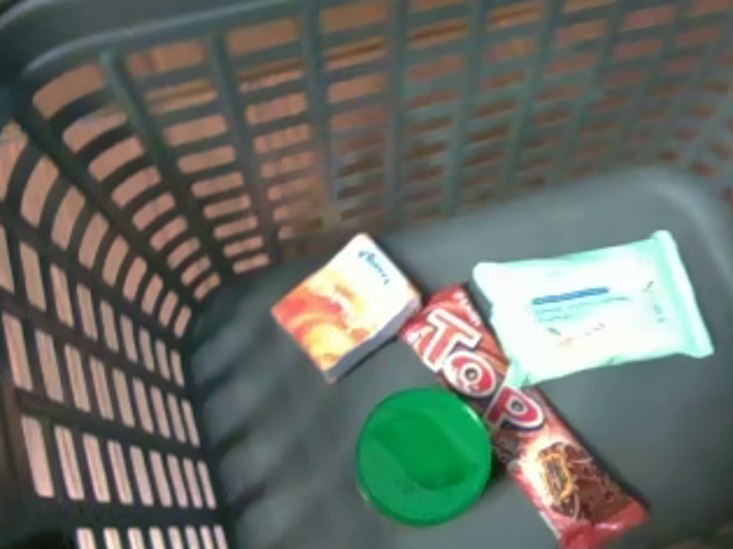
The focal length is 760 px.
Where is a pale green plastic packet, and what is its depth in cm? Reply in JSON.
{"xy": [594, 308], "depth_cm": 45.3}
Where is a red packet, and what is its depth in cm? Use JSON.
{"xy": [587, 510], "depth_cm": 42.4}
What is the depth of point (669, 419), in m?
0.455
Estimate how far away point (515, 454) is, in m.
0.429
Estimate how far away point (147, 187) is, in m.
0.333
